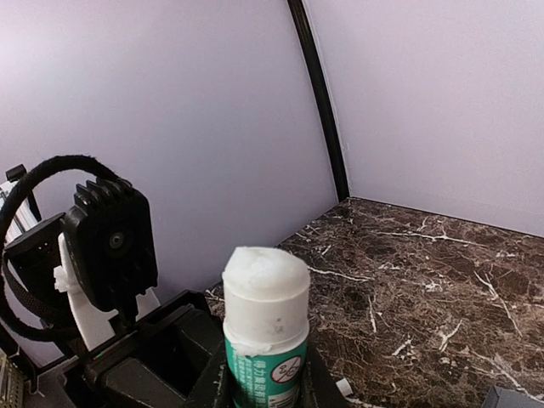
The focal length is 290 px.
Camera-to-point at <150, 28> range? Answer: approximately 51.1 centimetres
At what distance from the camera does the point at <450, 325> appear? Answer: approximately 36.2 centimetres
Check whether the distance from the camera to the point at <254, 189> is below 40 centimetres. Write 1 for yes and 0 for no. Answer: 0
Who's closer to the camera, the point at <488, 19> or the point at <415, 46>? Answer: the point at <488, 19>
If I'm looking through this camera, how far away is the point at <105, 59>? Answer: approximately 47.4 centimetres
